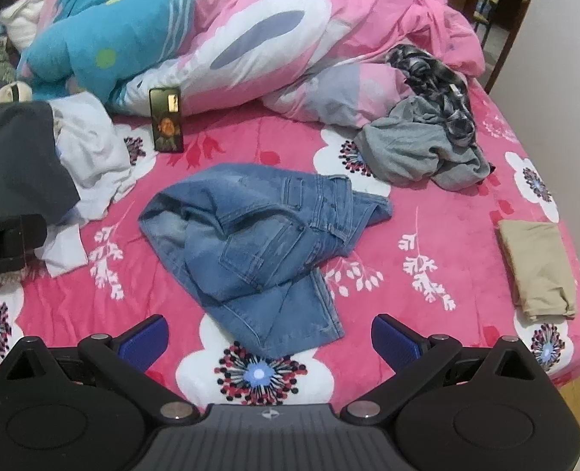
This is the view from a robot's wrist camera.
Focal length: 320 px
### Depth-wise, which is further back, point (75, 113) or point (219, 352)?
point (75, 113)

### How far away from the viewer does point (183, 446) sit? A rough figure will do.
~4 cm

### Work out how far point (337, 314) is from the camera's viewpoint. A rough figure will do.
~49 cm

### What distance separates point (75, 113) from point (419, 65)? A rough figure will do.
~80 cm

### i need the depth for point (142, 434)
A rough figure will do.
~5 cm

### How far away does point (419, 65) sit from the point where this was shot? A rough figure will do.
~65 cm

### For this image, determine the depth of point (189, 209). A rough figure will do.
~51 cm

### Point (142, 434) and point (183, 446): distance? A rough figure will do.
~1 cm

